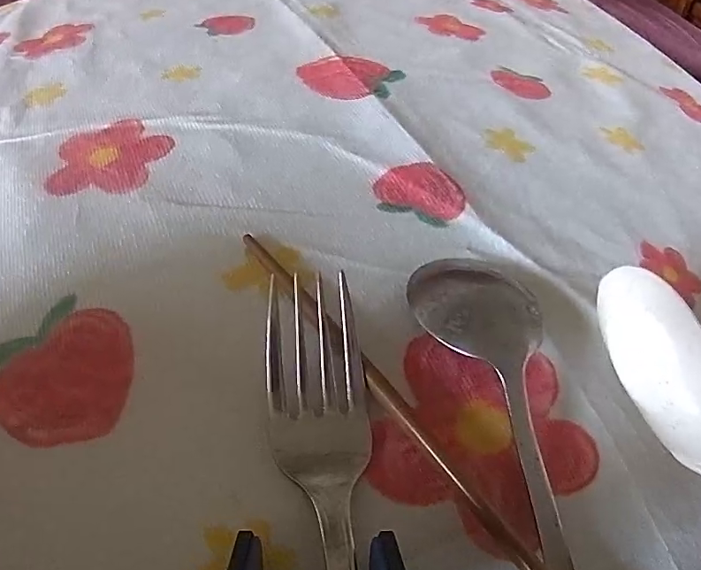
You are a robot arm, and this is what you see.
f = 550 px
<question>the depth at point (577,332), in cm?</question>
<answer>It's about 17 cm away.</answer>
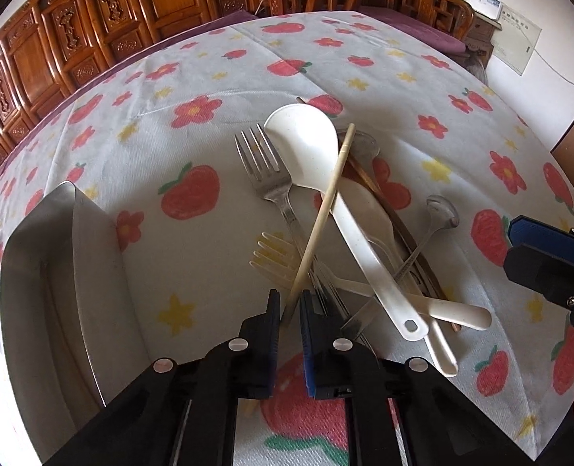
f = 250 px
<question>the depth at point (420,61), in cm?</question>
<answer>It's about 27 cm away.</answer>
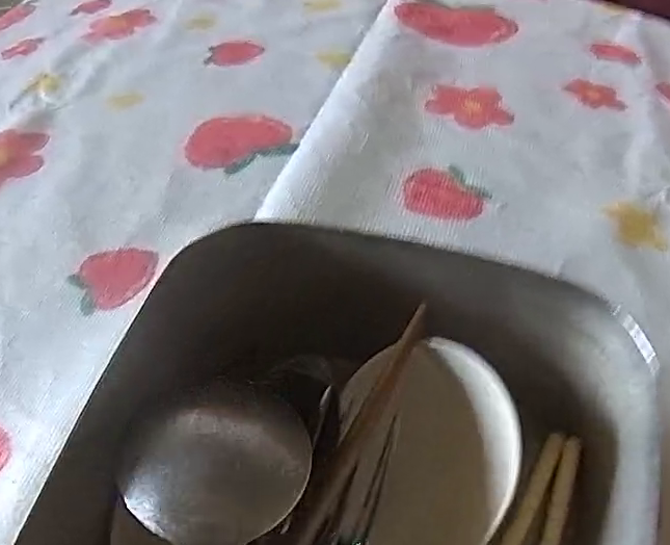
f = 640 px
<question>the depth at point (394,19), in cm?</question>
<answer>It's about 39 cm away.</answer>
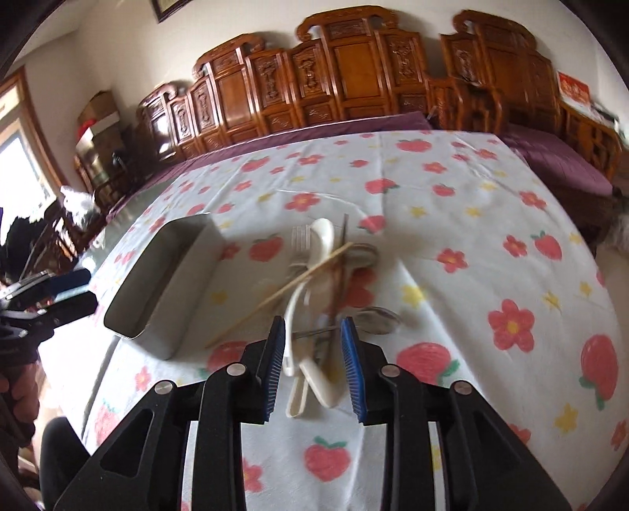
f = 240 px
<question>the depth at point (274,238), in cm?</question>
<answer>It's about 33 cm away.</answer>
